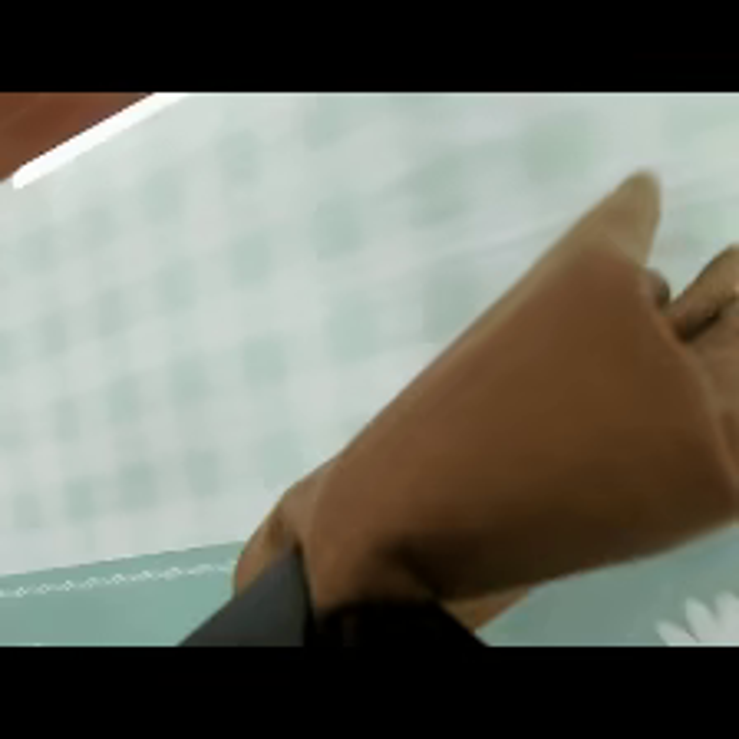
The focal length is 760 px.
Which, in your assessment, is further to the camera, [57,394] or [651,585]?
[57,394]

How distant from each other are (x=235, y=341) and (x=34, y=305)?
24.7 centimetres

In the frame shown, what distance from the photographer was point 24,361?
752 millimetres

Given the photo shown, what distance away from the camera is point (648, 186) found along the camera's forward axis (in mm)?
440

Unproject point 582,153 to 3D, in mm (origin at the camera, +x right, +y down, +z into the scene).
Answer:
(162, -160, 471)

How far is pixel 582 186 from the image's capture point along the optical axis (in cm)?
47.2

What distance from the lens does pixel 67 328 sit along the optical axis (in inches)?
28.27

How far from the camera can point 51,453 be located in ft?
2.44

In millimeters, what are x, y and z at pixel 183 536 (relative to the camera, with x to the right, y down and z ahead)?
(-121, 111, 666)

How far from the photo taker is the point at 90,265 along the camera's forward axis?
698mm

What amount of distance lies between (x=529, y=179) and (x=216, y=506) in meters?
0.36

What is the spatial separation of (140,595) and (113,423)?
6.29 inches

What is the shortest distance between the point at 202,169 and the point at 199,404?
0.638 feet

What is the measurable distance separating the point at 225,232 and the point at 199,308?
0.220 feet

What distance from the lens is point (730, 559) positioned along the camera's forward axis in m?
0.45

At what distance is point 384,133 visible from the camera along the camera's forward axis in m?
0.54

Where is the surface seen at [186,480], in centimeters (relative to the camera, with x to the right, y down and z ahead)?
(-11.7, 6.1, 65.8)

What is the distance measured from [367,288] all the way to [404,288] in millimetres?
30

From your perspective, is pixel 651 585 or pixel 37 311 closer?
pixel 651 585

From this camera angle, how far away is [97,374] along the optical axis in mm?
702
